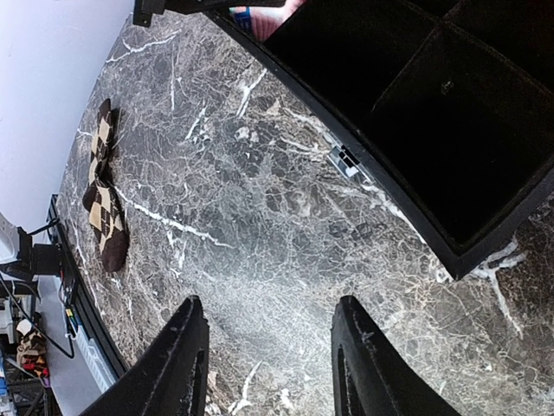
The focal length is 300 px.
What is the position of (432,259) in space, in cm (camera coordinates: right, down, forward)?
(9.7, 3.0, 15.6)

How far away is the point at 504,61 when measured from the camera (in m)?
0.093

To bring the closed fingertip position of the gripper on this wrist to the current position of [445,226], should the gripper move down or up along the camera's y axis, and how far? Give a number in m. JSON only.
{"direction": "up", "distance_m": 0.023}

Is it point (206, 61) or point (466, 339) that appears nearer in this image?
point (466, 339)

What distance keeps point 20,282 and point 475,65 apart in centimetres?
98.1

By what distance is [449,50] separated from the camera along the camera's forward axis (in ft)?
0.411

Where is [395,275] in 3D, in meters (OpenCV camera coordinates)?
(0.078, 0.041, 0.168)

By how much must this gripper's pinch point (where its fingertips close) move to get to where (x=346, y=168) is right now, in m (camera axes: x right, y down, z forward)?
(0.031, -0.046, 0.036)

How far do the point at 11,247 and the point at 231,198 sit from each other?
0.444 metres

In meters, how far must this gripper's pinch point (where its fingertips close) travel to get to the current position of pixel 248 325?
0.160

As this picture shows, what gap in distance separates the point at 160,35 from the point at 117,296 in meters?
0.386

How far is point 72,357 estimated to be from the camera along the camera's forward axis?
0.426 meters

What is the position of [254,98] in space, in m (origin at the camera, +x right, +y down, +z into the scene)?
(-0.012, -0.098, 0.251)

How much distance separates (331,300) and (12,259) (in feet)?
1.731

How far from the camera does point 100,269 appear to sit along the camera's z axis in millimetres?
389

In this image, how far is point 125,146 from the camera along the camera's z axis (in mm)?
382

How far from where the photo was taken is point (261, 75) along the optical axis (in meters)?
0.249

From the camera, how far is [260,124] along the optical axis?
243 mm

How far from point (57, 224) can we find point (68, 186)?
9.1 cm

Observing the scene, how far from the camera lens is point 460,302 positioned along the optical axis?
0.142 metres

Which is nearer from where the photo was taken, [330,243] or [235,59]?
[330,243]

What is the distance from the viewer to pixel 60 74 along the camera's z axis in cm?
49.8

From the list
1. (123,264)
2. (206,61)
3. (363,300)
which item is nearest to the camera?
(363,300)

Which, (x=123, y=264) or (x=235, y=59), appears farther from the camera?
(x=123, y=264)

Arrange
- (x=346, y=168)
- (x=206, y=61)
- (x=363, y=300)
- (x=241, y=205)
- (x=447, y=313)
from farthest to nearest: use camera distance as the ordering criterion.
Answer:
(x=206, y=61) > (x=241, y=205) > (x=363, y=300) > (x=447, y=313) > (x=346, y=168)

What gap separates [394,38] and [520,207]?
150 millimetres

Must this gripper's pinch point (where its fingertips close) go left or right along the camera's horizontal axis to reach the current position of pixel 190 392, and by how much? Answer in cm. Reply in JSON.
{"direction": "left", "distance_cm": 2.1}
